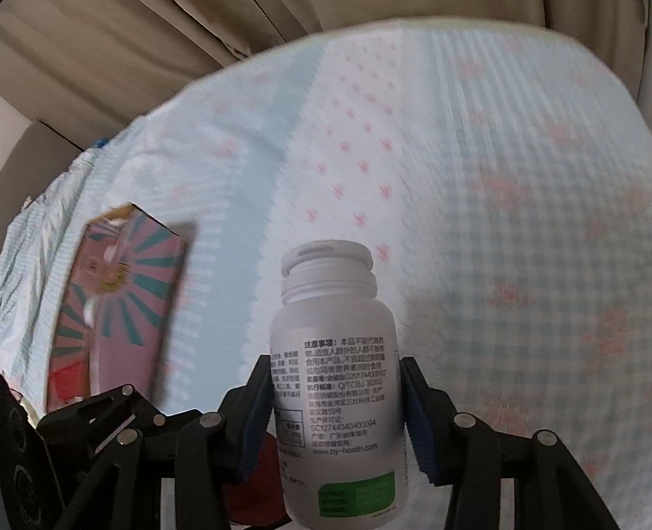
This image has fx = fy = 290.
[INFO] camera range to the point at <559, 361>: 14.5 cm
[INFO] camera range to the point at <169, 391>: 27.1 cm
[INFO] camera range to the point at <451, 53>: 30.8 cm
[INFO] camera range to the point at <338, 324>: 9.4 cm
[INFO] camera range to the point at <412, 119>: 28.1 cm
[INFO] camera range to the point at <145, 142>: 60.3 cm
